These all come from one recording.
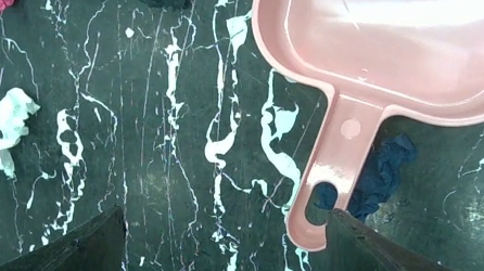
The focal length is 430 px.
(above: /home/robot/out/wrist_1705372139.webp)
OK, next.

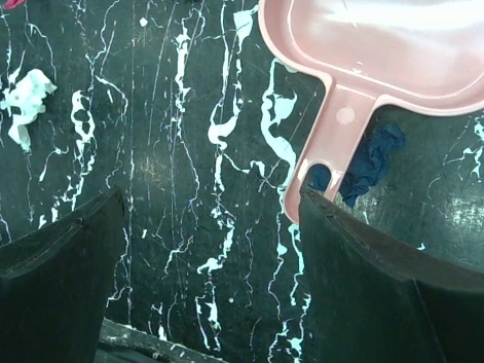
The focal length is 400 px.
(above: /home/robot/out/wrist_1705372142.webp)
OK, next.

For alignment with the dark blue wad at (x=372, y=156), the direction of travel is right.
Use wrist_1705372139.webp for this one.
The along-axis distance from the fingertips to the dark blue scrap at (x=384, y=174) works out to 6 cm.
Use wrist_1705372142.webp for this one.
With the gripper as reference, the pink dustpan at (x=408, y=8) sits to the right.
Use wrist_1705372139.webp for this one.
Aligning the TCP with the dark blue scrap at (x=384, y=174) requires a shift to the right.
